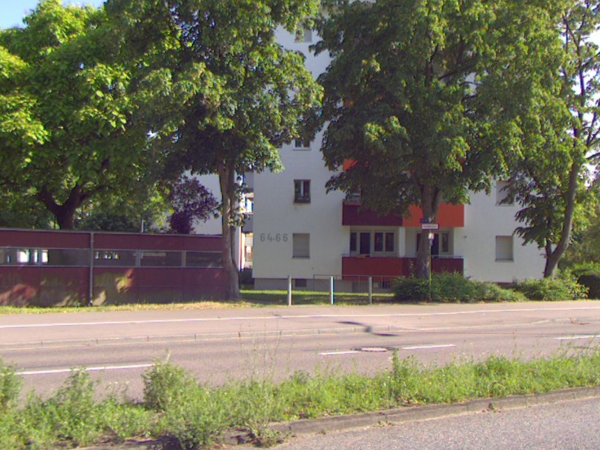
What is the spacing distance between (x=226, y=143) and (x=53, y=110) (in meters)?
8.26

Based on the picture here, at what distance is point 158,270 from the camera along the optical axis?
2181 cm

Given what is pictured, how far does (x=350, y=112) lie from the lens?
2316 centimetres

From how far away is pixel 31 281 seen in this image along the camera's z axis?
64.0 ft

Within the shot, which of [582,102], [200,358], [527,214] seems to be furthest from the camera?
[527,214]

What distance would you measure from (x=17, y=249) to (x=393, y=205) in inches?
587

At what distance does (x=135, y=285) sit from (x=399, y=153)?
30.9 ft

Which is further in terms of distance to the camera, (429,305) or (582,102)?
(582,102)

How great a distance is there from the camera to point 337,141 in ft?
77.0

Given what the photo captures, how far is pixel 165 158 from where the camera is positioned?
20328mm

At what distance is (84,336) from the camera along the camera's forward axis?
1167cm

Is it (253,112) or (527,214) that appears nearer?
(253,112)

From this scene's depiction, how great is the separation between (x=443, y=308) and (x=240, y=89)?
840 cm

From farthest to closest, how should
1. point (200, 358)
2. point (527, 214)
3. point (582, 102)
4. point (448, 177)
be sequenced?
point (527, 214) → point (582, 102) → point (448, 177) → point (200, 358)

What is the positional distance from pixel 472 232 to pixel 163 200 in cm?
3836

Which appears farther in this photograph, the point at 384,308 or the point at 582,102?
the point at 582,102

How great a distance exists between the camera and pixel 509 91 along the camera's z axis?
21756 mm

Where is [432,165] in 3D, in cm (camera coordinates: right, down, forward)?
(459, -199, 2485)

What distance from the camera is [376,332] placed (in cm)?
1400

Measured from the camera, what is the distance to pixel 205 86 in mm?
17041

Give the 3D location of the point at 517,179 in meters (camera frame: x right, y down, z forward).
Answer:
(8.89, -1.77, 29.38)

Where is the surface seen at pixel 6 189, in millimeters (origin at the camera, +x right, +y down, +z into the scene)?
(-14391, -1658, 32651)

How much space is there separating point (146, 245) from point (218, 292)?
2.78 m
